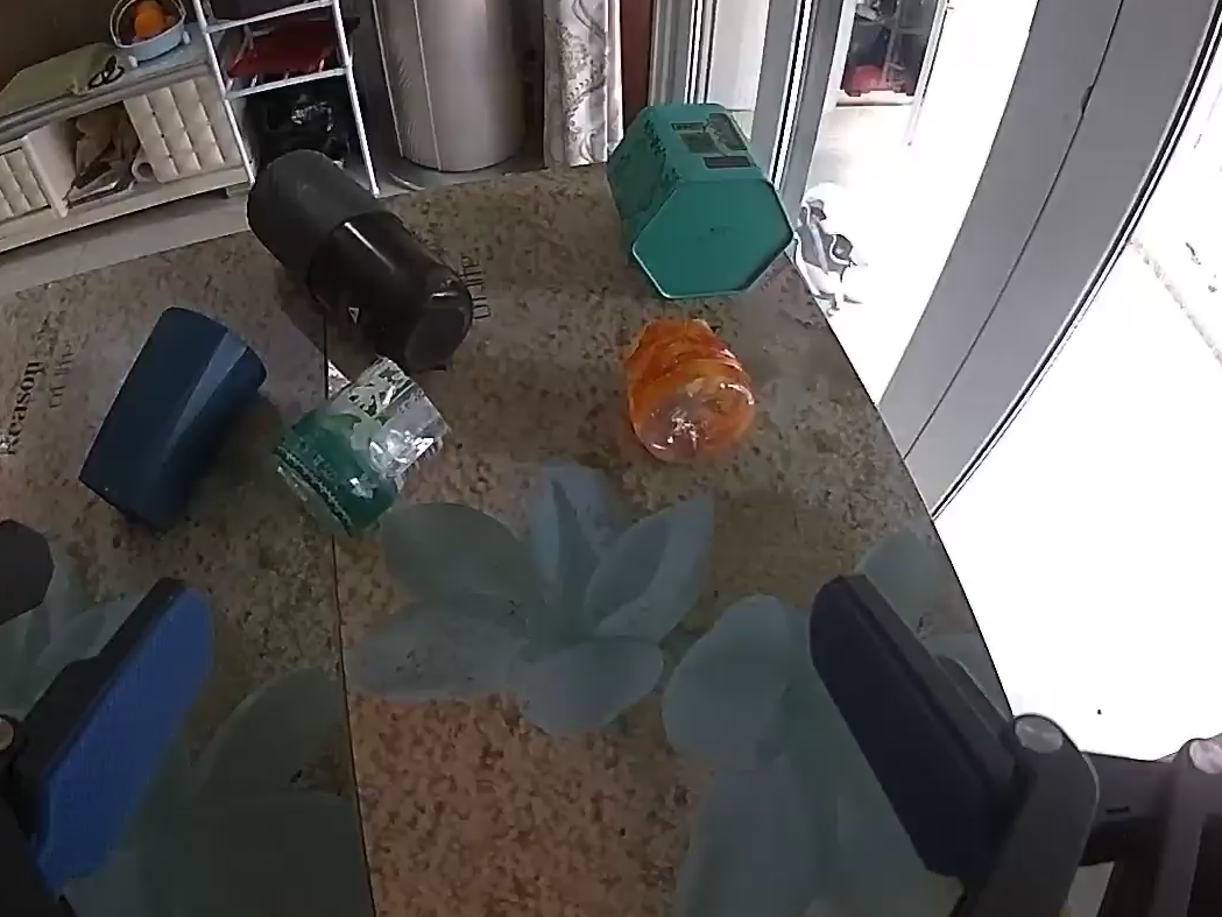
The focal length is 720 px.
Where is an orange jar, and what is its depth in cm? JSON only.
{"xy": [686, 386], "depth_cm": 34.4}
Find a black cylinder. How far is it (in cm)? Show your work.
Pixel: (318, 223)
Opposite edges: (320, 305), (396, 218)
Apparent size = sqrt((396 - 320)**2 + (305 - 218)**2) = 116 px
Physical size ~ 7.0 cm
Distance = focal length * physical size / apparent size = 720 * 7.0 / 116 = 43.4 cm
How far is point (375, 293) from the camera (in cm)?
39.9
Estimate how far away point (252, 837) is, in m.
0.271
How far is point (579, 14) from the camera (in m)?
1.399
